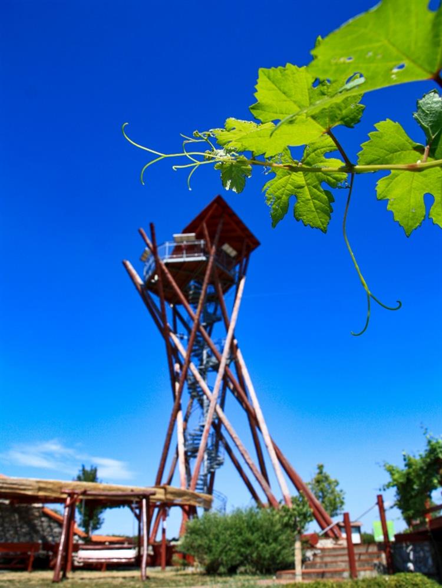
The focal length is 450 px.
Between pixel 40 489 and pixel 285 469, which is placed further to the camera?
pixel 285 469

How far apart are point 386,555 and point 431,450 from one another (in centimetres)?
444

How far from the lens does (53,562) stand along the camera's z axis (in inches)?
453

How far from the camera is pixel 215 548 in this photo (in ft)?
32.7

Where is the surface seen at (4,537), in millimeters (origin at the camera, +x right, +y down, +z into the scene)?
(-6576, 7381, 13562)

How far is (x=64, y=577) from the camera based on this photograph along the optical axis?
859 centimetres

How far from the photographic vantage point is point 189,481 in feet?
46.7

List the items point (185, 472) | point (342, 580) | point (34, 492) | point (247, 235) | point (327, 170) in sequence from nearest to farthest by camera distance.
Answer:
point (327, 170)
point (342, 580)
point (34, 492)
point (185, 472)
point (247, 235)

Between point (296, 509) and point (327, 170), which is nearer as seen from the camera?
point (327, 170)

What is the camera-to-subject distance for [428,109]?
1.95 feet

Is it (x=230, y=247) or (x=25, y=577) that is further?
(x=230, y=247)

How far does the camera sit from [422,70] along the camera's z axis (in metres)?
0.42

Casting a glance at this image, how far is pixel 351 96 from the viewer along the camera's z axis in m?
0.59

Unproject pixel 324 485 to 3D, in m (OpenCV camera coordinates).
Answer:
(5.23, 9.68, 22.61)

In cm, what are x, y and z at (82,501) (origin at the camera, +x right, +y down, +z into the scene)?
(-393, 590, 1272)

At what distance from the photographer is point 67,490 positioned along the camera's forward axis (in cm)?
896

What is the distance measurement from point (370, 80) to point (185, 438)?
14338mm

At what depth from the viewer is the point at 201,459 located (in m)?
12.4

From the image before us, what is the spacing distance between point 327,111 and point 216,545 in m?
11.2

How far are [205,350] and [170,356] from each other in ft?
3.98

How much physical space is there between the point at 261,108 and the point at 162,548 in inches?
513

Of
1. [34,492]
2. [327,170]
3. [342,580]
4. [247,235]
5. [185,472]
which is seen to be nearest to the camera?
[327,170]

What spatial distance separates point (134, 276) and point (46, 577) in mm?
9032
